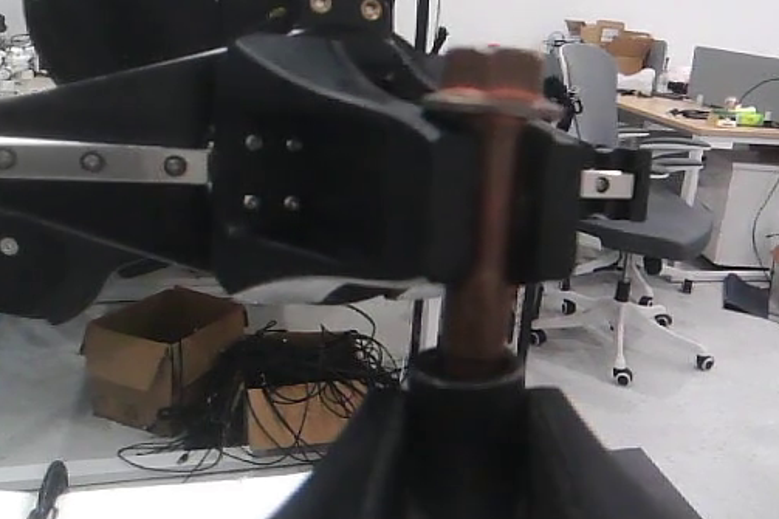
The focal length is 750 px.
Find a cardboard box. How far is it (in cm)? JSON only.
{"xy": [150, 350], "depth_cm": 199.4}
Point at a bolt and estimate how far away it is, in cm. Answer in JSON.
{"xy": [3, 157], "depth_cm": 14.5}
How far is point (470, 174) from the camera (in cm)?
10.4
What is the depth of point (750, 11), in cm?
471.0
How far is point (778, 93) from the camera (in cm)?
361.5
